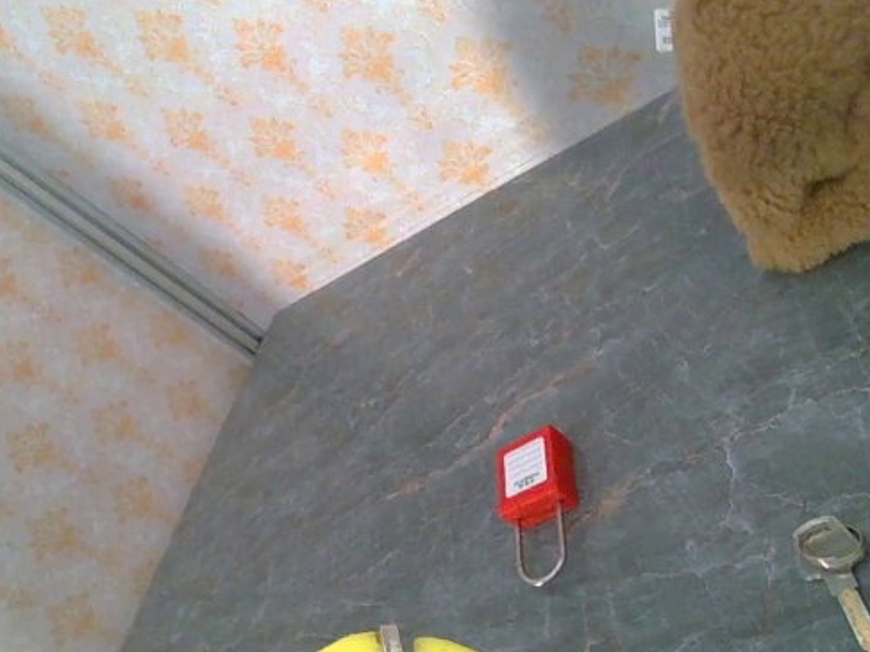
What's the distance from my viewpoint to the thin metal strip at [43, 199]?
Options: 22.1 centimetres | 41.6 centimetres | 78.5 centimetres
78.5 centimetres
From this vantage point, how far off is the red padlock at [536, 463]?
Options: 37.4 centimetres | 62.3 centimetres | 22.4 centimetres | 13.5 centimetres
37.4 centimetres
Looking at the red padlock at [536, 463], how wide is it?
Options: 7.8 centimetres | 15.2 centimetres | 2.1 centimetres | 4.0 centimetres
4.0 centimetres
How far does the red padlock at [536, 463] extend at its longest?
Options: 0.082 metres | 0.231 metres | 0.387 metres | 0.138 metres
0.082 metres
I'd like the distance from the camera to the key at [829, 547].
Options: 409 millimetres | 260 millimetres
260 millimetres
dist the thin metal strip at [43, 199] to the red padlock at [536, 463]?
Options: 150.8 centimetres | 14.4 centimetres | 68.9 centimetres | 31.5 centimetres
68.9 centimetres
